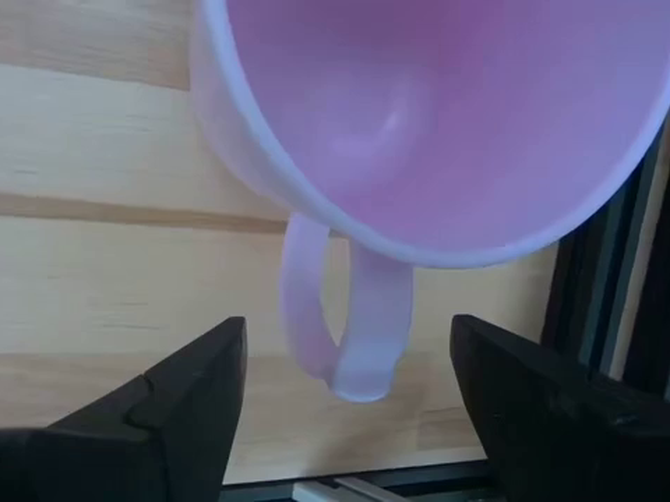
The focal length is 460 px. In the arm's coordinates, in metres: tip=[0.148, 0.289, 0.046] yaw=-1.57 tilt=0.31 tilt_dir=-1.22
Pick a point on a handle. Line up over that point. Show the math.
Handle: at (355, 364)
Going straight down, the gripper lands at: (349, 330)
Gap right in the image ≈ -0.005 m
Gap up in the image ≈ -0.001 m
Image right, in the arm's axes = (cos(yaw), sin(yaw)) = (cos(-1.57), sin(-1.57)) = (0.001, -1.000)
Image up, in the arm's axes = (-sin(yaw), cos(yaw)) = (1.000, 0.001)
Move = gap right × image right + gap up × image up = -0.005 × (0.001, -1.000) + (-0.001) × (1.000, 0.001) = (-0.001, 0.005) m
Target = tip + move = (0.148, 0.289) + (-0.001, 0.005) = (0.147, 0.294) m
Distance to move = √((-0.001)² + 0.005²) = 0.005 m
Lined up to begin with (within 0.02 m)? 0.005 < 0.02, so yes
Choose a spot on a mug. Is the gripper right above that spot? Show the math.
Mug: at (441, 123)
Going straight down, the gripper lands at: (349, 330)
Gap right in the image ≈ 0.048 m
Gap up in the image ≈ 0.049 m
Image right, in the arm's axes = (cos(yaw), sin(yaw)) = (cos(-1.57), sin(-1.57)) = (0.001, -1.000)
Image up, in the arm's axes = (-sin(yaw), cos(yaw)) = (1.000, 0.001)
Move = gap right × image right + gap up × image up = 0.048 × (0.001, -1.000) + 0.049 × (1.000, 0.001) = (0.049, -0.048) m
Target = tip + move = (0.148, 0.289) + (0.049, -0.048) = (0.197, 0.241) m
Distance to move = √(0.049² + (-0.048)²) = 0.069 m
Lined up (within 0.02 m)? 0.069 ≥ 0.02, so no
